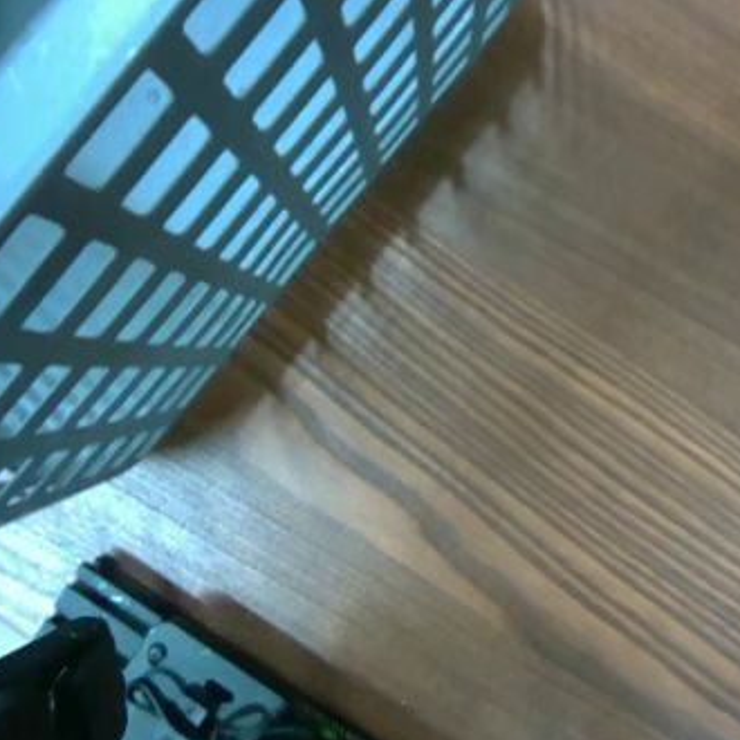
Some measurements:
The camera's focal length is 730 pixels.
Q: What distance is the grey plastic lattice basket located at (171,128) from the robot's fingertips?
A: 12.9 cm
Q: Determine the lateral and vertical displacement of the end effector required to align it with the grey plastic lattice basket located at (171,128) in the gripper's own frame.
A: 6.5 cm left / 5.6 cm up
